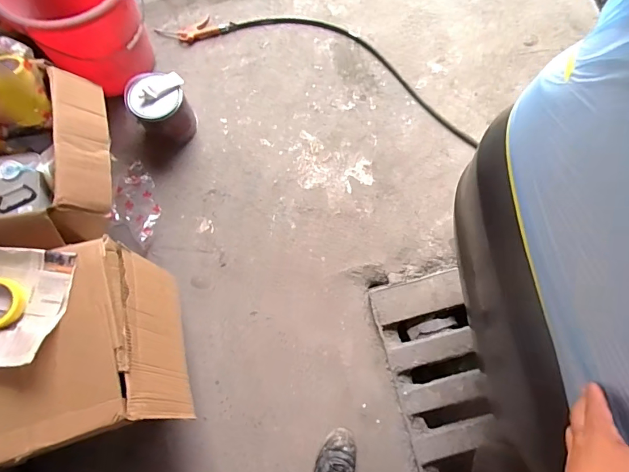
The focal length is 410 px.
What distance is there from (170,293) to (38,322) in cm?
33.7

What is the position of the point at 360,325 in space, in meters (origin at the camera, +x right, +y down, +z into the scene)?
(0.134, 0.263, 1.193)

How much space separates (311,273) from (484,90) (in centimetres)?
87.6

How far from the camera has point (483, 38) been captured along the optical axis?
4.833ft

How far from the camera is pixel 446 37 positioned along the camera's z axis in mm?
1478

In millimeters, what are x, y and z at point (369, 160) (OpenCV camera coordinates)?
(180, -245, 1333)

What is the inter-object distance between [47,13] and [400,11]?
1154 mm

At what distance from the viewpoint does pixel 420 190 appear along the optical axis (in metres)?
1.295

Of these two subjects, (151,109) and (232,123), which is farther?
(232,123)

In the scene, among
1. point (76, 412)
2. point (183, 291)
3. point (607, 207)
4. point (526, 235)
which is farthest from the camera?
point (183, 291)

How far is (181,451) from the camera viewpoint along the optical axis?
1.130 m

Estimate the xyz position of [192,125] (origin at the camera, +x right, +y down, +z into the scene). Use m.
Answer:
(-0.407, -0.368, 1.367)

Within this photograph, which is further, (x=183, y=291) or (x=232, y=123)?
(x=232, y=123)

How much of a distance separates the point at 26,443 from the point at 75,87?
82.4 cm

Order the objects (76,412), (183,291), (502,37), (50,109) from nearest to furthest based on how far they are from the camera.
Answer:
(76,412)
(50,109)
(183,291)
(502,37)

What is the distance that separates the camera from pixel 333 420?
1125mm

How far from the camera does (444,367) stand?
4.113 ft

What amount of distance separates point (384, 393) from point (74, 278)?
839 millimetres

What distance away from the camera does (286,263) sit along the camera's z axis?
125.0cm

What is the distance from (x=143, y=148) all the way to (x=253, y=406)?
89.6 cm

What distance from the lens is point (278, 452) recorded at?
43.09 inches

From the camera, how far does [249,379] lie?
1161 millimetres

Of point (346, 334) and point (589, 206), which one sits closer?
point (589, 206)
